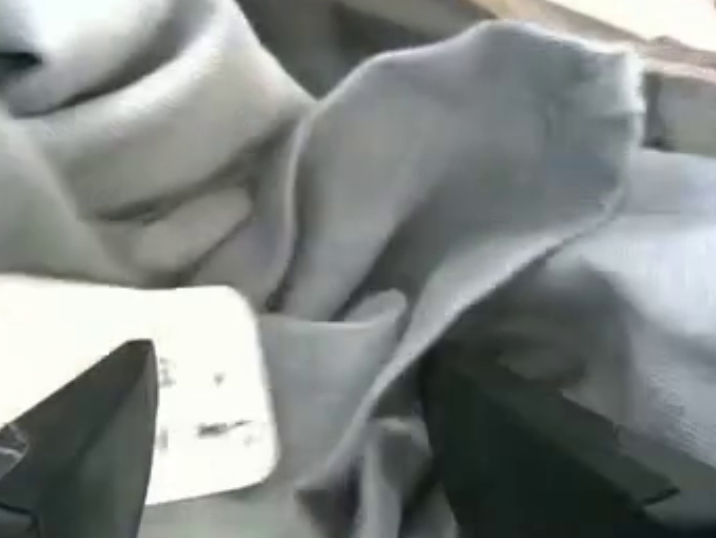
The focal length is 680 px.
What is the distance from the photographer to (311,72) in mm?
161

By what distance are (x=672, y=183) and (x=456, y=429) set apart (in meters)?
0.060

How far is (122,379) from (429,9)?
0.419 feet

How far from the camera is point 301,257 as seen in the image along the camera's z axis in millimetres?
132

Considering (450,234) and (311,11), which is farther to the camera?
(311,11)

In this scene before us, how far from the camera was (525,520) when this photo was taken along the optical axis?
0.265ft

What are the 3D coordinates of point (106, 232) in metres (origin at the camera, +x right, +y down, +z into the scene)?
(-0.047, -0.007, 0.122)

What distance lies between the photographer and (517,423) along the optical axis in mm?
82

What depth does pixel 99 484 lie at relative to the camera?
6.9 centimetres

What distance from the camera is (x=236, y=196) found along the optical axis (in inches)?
5.32

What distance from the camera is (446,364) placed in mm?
99

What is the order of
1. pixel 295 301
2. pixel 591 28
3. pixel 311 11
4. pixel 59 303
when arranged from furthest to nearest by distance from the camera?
pixel 591 28, pixel 311 11, pixel 295 301, pixel 59 303

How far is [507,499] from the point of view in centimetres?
8.4

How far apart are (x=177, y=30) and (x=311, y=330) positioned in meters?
0.061

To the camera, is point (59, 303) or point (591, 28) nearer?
point (59, 303)

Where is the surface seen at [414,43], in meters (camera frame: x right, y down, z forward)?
(0.013, -0.056, 0.172)

